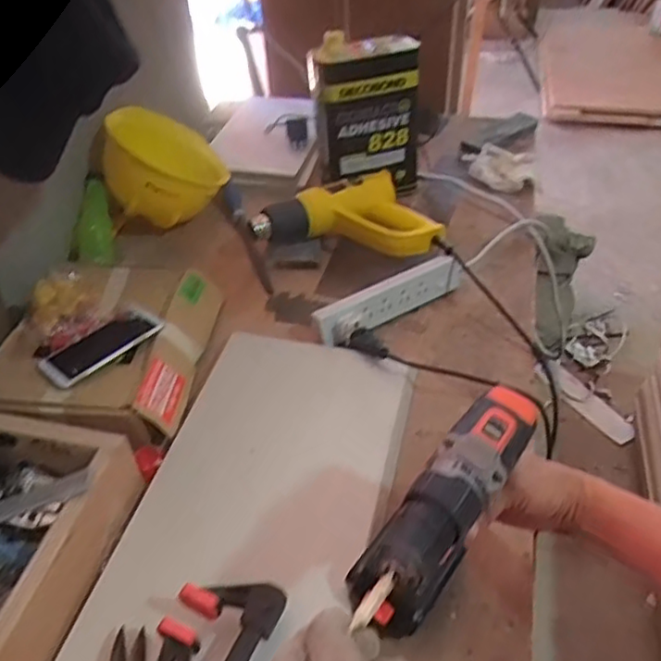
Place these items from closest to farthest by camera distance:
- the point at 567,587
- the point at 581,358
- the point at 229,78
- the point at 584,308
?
the point at 567,587 → the point at 229,78 → the point at 581,358 → the point at 584,308

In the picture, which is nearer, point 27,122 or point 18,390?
point 27,122

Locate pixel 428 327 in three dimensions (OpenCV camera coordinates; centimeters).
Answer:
(13.5, -0.4, 87.5)

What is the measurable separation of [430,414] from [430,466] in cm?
34.8

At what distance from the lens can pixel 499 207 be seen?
1063 mm

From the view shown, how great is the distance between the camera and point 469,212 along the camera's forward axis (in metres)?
1.077

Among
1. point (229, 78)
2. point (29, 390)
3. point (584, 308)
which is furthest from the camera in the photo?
point (584, 308)

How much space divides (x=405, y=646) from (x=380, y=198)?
2.044ft

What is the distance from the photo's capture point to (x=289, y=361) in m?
0.830

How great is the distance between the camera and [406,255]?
3.082ft

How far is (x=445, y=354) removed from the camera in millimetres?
842

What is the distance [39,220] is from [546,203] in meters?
1.865

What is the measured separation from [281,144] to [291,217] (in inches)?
12.68

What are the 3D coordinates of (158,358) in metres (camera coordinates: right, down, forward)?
(-0.214, 0.035, 0.789)

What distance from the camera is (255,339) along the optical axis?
2.760ft

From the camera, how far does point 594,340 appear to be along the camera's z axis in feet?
6.170

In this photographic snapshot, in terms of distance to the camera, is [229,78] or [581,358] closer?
[229,78]

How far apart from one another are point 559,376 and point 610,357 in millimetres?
171

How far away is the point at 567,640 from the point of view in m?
1.262

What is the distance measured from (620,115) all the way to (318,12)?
5.444 feet

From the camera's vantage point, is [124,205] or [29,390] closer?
[29,390]

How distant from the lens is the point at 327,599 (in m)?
0.585

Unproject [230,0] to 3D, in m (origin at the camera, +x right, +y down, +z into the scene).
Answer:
(-0.200, -0.665, 1.272)
